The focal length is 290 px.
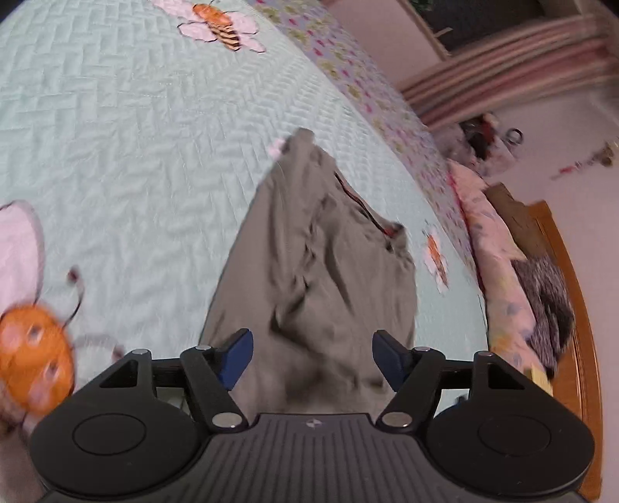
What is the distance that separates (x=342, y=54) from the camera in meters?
0.627

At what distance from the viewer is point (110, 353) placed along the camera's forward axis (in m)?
0.112

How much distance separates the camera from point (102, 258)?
12.3 centimetres

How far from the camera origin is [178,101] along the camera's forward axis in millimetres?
189

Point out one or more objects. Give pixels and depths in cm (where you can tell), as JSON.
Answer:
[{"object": "wooden headboard", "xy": [576, 309]}, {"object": "pale green quilted bed cover", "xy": [135, 135], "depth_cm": 15.4}, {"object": "grey-olive garment", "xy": [320, 271], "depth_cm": 23.0}]

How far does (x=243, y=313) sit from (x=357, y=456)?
0.133 metres

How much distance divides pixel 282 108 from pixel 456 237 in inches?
25.01

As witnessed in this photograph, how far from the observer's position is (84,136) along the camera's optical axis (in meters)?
0.124

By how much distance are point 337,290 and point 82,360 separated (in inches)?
7.45

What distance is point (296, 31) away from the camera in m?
0.459

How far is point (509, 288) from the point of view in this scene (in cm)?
83.1

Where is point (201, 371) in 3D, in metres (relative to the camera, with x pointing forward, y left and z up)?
(0.082, 0.035, -0.032)

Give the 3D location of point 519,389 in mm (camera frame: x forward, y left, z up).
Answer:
(66, -63, -37)

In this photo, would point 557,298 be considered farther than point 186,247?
Yes

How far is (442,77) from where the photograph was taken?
157.2cm

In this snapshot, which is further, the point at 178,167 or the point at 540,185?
the point at 540,185

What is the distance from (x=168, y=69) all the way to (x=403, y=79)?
81.15 inches

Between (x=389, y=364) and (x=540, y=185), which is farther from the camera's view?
(x=540, y=185)
